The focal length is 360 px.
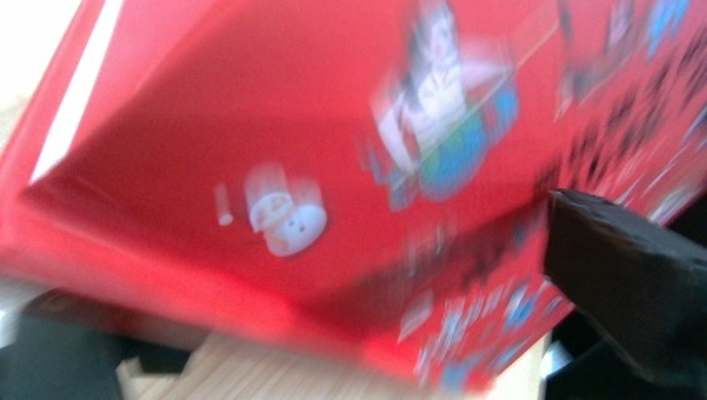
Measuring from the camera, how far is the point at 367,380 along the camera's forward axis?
0.209m

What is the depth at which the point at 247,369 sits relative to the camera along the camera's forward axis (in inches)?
6.65

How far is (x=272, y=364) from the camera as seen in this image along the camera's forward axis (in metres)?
0.178

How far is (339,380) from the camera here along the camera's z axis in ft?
0.645

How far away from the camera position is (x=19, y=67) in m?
0.172

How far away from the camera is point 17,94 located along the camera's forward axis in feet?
0.542

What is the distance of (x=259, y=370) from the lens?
172 mm

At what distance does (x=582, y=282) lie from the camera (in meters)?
0.079

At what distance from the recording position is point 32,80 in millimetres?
172
